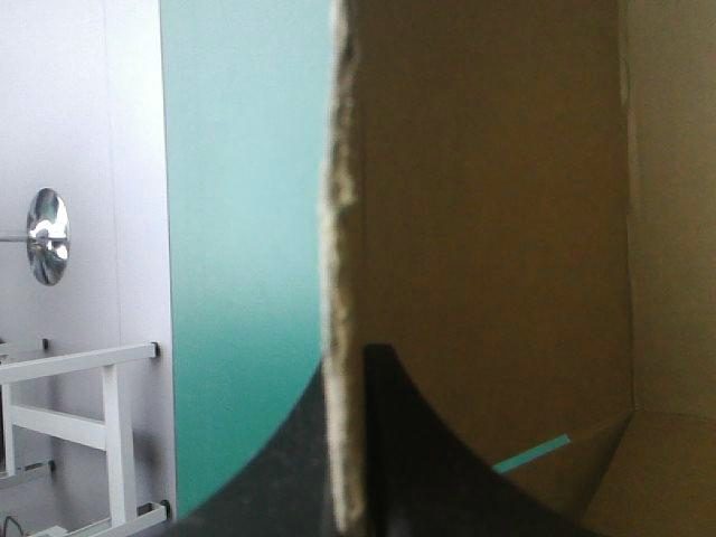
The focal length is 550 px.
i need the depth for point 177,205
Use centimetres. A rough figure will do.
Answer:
I'd say 51 cm.
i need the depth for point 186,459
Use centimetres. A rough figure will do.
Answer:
I'd say 50 cm.
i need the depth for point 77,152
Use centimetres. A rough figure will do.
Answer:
I'd say 248 cm.
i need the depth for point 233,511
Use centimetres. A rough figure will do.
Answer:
I'd say 6 cm.
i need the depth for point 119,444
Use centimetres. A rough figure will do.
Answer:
I'd say 197 cm.
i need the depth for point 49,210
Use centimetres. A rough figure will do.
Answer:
I'd say 267 cm.
